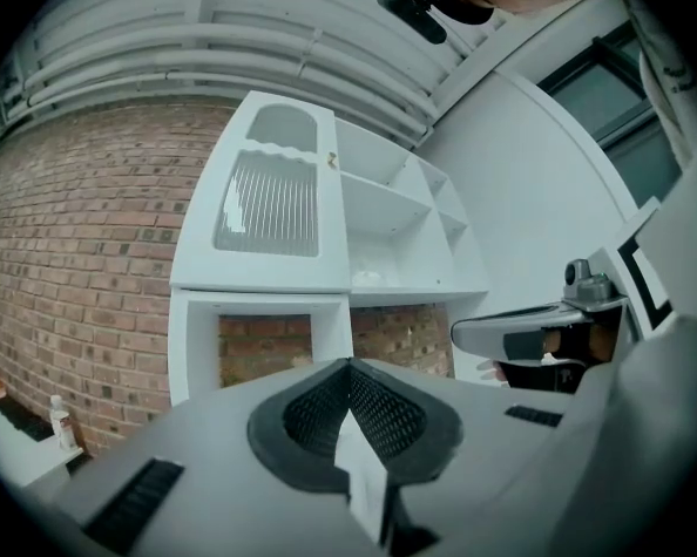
**How far from the camera would you say the spot at pixel (366, 266) is, in meters? Digits only.**
0.659

**Find the cabinet door. Give the pixel, then the depth in meters.**
(269, 201), 0.299 metres

